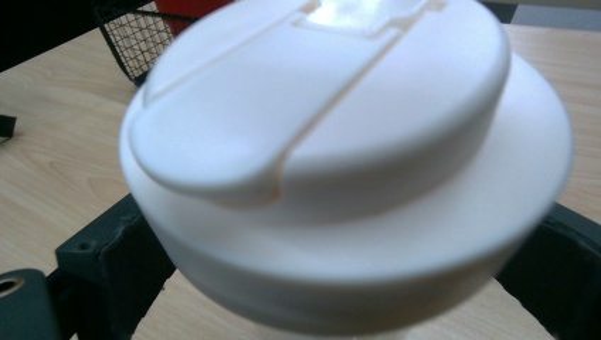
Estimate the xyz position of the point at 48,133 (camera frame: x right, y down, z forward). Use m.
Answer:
(-0.287, -0.042, 0.350)

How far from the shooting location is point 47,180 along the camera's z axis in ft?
0.966

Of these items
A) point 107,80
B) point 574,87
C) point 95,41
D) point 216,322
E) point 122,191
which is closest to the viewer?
point 216,322

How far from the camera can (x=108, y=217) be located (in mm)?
66

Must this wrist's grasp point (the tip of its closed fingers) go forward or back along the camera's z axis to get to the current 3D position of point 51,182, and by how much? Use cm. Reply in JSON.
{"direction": "forward", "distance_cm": 18.1}

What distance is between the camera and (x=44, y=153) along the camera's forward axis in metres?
0.325

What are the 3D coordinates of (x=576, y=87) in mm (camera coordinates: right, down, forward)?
(297, -90, 327)

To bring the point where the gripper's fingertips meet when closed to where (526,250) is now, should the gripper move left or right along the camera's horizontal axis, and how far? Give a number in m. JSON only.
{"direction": "right", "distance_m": 0.042}

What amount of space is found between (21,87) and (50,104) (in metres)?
0.092

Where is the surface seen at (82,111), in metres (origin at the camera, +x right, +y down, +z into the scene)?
(-0.267, -0.074, 0.377)

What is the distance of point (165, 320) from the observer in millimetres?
194

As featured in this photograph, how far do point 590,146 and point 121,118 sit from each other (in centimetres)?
47.3

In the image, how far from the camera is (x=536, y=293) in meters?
0.068

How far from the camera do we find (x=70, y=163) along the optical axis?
309 mm

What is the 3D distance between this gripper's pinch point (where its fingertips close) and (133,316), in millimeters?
68

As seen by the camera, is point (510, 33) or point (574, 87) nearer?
point (574, 87)

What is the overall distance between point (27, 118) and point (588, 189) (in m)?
0.584

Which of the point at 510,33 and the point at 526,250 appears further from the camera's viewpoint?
the point at 510,33

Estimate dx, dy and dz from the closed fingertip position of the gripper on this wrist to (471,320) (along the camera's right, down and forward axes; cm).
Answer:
(9.3, 8.1, 6.9)

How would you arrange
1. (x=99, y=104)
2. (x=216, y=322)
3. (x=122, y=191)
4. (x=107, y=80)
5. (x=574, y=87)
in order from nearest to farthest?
(x=216, y=322)
(x=122, y=191)
(x=574, y=87)
(x=99, y=104)
(x=107, y=80)

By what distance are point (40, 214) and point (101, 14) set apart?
0.730 feet

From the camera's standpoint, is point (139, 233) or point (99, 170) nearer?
point (139, 233)

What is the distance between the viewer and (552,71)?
1.148 feet

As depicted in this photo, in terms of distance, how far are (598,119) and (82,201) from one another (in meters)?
0.482

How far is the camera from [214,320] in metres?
0.191

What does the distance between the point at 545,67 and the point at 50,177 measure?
54.9 cm

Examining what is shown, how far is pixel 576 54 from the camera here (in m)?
0.371
